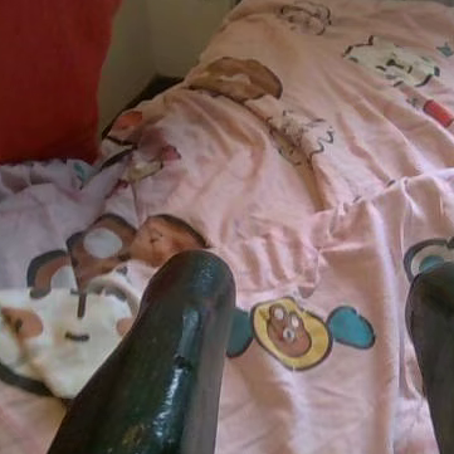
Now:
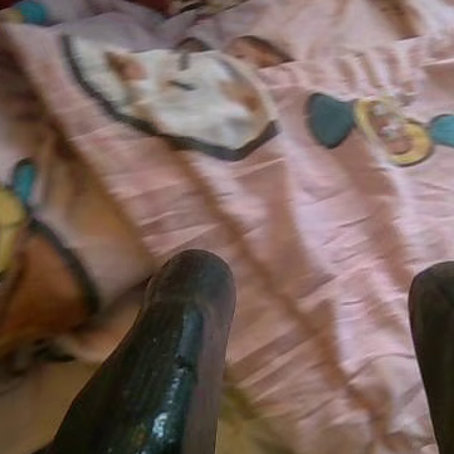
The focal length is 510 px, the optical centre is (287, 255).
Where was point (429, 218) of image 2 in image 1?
[324, 431]
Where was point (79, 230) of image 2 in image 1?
out of view
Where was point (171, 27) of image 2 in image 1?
[93, 190]
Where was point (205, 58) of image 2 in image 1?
[105, 298]
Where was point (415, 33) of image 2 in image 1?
[323, 199]
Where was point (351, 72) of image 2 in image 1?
[257, 261]
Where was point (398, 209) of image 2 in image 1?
[293, 426]
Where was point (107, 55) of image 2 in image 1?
[3, 313]
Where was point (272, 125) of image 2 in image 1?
hidden
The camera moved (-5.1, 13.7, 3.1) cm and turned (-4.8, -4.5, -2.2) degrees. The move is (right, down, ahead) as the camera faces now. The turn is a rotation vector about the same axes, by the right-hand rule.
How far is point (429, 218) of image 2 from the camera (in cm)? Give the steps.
Match in image 1: (324, 431)
Lens distortion: small
Corrected for the turn = (324, 431) rotated by (4.8, 4.5, 2.2) degrees = (357, 388)
Shift in y = 388 − 218 = 170 px
Pixels from centre = 388 − 255 = 133 px
Depth = (focal length × move down − pixels from centre × move ahead) / shift = (510 × 13.7 − 133 × 3.1) / 170 = (6987 − 412.3) / 170 = 6574.7 / 170 = 38.7 cm
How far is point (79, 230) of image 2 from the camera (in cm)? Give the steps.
Match in image 1: out of view, so can't triangulate
Depth ≈ 30.2 cm
